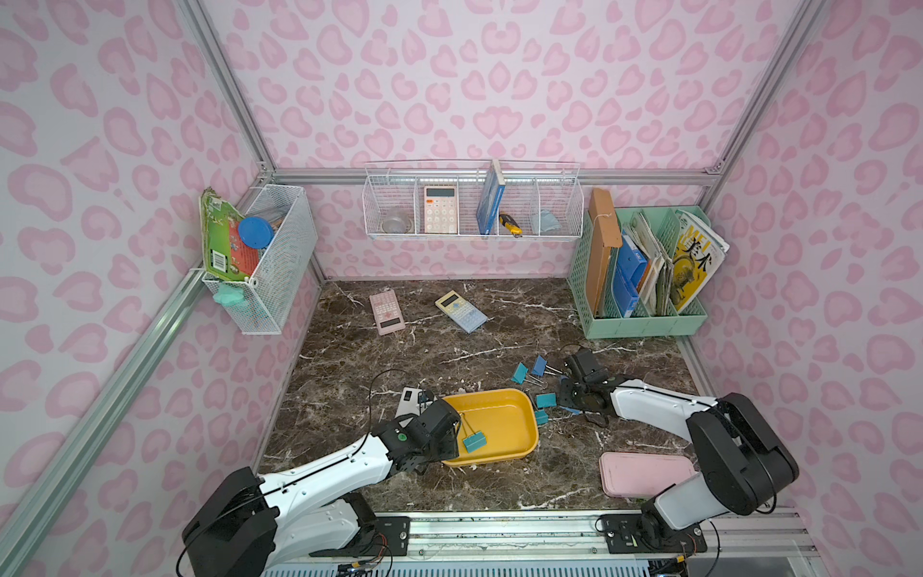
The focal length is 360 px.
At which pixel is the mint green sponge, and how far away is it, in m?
(227, 293), 0.645 m
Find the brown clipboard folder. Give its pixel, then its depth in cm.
(605, 235), 85.1 cm
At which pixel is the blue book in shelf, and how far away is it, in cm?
(490, 201), 89.6 cm
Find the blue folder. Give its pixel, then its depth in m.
(631, 263), 0.979 m
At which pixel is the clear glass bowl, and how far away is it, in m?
(393, 226), 0.984 m
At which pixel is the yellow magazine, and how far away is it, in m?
(701, 250), 0.988 m
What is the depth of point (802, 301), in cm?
76.4
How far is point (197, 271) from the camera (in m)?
0.699
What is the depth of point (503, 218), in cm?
99.2
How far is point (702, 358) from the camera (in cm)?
106.8
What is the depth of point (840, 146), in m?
0.680
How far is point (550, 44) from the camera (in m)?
0.775
